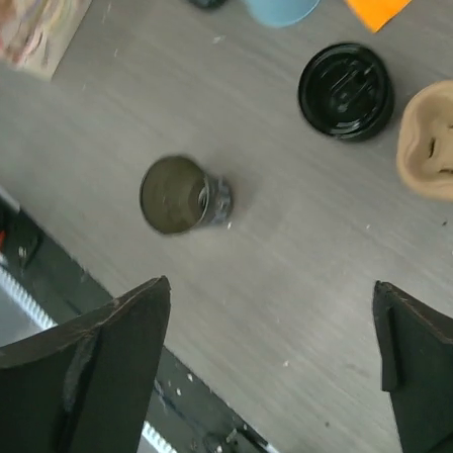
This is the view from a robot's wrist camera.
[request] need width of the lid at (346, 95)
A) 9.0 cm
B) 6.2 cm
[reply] A
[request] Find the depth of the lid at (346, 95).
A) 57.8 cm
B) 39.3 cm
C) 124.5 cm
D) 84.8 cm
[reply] B
